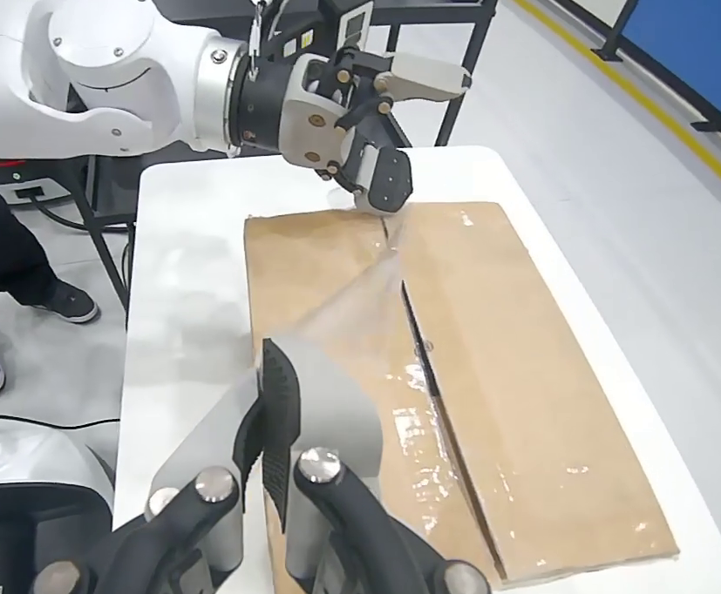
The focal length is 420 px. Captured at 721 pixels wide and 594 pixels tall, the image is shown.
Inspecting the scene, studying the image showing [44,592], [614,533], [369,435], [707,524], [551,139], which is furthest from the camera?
[551,139]

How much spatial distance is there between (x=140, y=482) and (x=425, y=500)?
0.28 meters

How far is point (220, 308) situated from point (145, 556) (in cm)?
45.6

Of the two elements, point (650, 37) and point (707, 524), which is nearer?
point (707, 524)

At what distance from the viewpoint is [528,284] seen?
14.73 inches

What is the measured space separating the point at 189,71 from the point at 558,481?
35.9 centimetres

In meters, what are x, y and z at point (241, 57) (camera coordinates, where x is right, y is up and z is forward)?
(-0.083, 0.165, 0.298)

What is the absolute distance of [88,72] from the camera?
0.26 m

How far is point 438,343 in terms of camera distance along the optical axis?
12.59 inches

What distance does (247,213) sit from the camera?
1.958ft

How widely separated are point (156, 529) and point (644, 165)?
2.29 metres

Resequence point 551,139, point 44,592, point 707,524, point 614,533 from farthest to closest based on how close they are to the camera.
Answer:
point 551,139 → point 707,524 → point 614,533 → point 44,592

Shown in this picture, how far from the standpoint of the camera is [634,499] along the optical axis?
10.86 inches

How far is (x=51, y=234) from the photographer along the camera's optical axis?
120.0 cm

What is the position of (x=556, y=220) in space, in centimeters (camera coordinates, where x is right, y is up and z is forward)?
(65.6, 24.5, 159.0)

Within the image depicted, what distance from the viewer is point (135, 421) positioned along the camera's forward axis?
0.40m

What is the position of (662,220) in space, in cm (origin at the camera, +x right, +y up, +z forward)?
(109.7, 26.9, 174.8)

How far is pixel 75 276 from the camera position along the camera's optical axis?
1.13m

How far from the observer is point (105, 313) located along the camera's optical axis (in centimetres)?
108.0

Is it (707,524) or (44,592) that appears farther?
(707,524)

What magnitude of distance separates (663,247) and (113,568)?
6.369 ft

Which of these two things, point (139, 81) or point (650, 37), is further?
point (650, 37)

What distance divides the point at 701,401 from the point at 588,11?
2046mm
